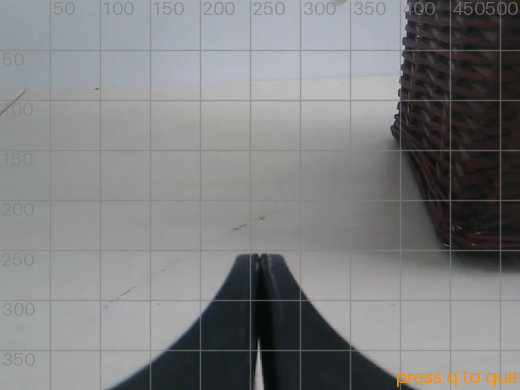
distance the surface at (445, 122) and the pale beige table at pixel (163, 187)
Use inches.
Approx. 11.1 inches.
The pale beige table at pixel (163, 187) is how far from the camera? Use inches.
Approx. 16.9 inches.
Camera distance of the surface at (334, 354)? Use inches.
Approx. 2.7 inches.
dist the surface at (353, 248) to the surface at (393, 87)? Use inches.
Approx. 14.4 inches.
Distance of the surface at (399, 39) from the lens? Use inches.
Approx. 24.8 inches.
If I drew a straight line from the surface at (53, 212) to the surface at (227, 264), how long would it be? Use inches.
Approx. 7.7 inches.
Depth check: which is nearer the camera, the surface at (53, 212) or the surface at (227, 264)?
The surface at (227, 264).
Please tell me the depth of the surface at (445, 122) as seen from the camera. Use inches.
Approx. 13.4 inches.
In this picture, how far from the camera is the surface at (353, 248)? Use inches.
Approx. 13.6 inches.
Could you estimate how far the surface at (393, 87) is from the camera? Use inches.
Approx. 24.5 inches.
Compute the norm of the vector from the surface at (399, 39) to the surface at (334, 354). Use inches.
Approx. 25.4 inches.
